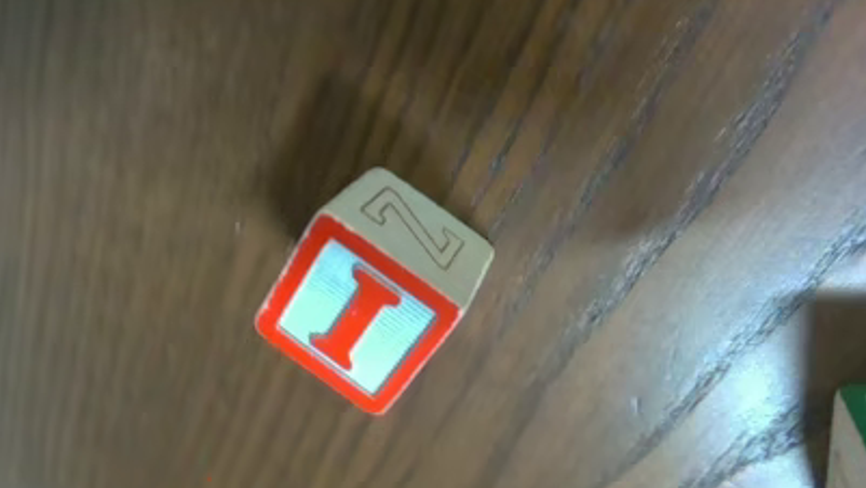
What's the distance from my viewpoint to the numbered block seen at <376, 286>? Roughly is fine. Roughly 12 cm from the viewpoint.
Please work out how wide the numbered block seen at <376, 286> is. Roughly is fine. I'd say 3 cm.
